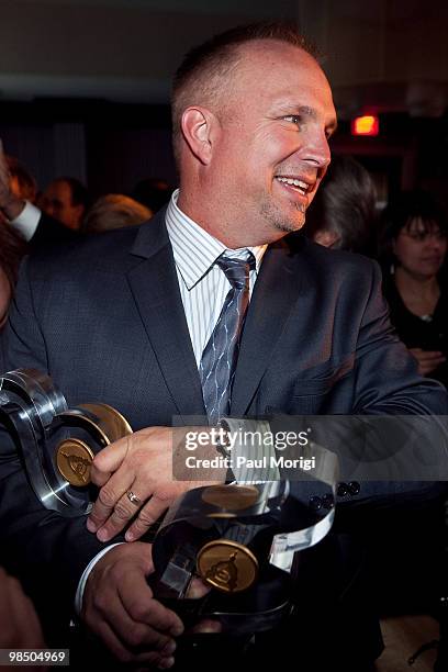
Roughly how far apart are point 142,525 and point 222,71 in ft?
2.20

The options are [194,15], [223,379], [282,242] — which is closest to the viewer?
[223,379]

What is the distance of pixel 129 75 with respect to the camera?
20.2 feet

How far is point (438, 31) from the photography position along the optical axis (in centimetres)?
353

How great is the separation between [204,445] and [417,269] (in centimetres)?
169

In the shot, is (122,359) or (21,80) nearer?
(122,359)

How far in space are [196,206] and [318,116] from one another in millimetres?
244

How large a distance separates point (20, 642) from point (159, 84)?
20.9ft

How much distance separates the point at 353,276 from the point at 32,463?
58 cm

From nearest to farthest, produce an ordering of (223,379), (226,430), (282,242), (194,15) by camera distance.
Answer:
(226,430) < (223,379) < (282,242) < (194,15)

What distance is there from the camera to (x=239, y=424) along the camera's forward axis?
2.12 ft

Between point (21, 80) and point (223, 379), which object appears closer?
point (223, 379)

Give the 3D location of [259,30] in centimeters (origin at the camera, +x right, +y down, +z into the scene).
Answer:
(5, -43, 103)

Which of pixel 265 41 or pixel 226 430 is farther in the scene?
pixel 265 41

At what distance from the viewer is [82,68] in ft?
20.0

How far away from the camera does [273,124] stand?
0.96m

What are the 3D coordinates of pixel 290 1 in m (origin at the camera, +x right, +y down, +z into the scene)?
(0.33, -1.68, 3.66)

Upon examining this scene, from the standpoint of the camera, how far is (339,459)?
2.28 ft

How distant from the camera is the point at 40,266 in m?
1.05

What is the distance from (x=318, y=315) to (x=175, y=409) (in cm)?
25

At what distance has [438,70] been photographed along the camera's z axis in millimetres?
3844

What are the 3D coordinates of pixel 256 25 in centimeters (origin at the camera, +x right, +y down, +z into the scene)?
(5, -44, 104)

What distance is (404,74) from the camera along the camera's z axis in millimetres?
3820
